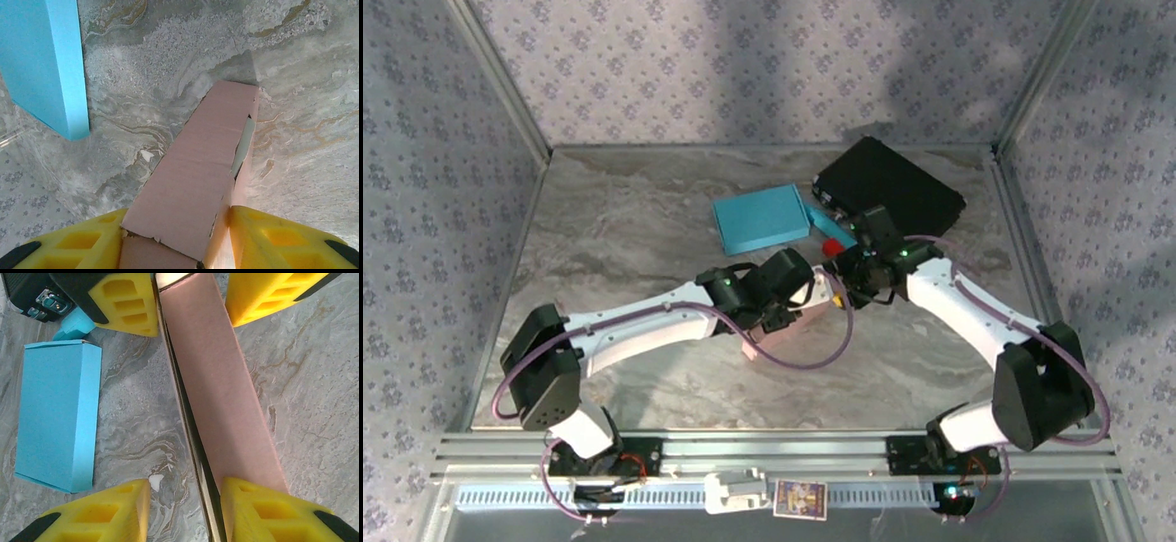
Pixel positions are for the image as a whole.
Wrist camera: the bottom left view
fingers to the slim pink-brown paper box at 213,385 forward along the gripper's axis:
22 millimetres
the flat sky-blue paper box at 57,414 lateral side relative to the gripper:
left
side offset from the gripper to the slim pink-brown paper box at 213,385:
right 12 millimetres
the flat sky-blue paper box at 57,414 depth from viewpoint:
296 millimetres
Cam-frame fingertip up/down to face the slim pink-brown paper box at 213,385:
up
